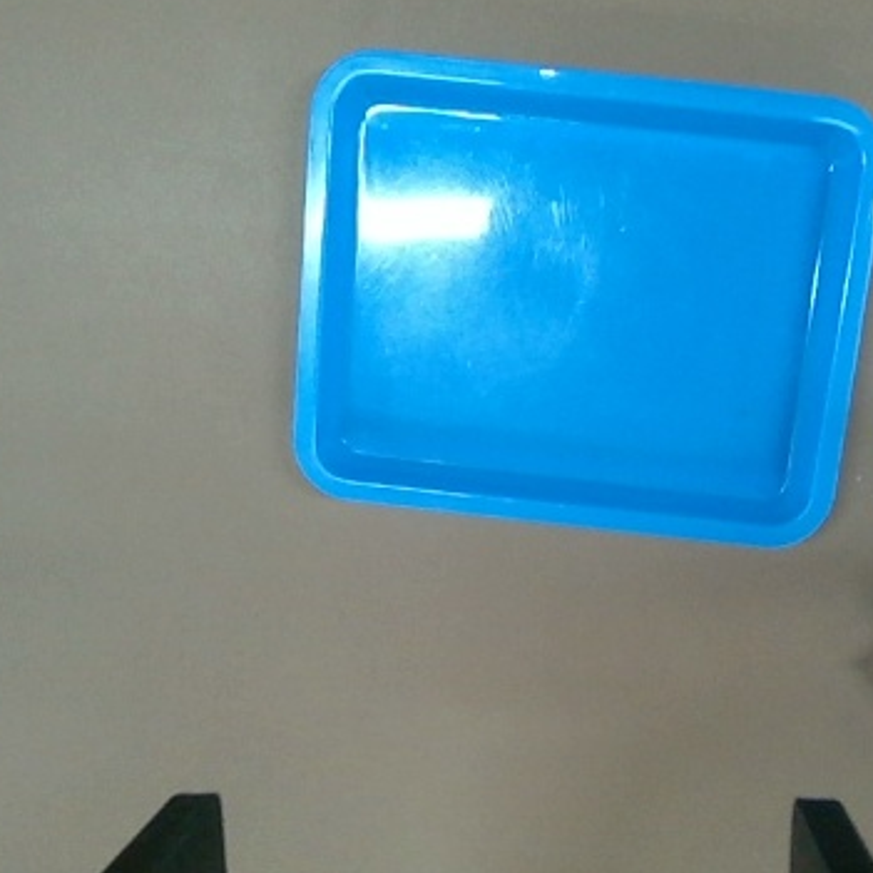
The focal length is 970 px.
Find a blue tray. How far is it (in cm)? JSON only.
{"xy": [585, 289], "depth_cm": 59.4}
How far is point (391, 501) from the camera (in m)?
0.595
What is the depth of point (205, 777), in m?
0.667
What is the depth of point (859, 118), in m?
0.540
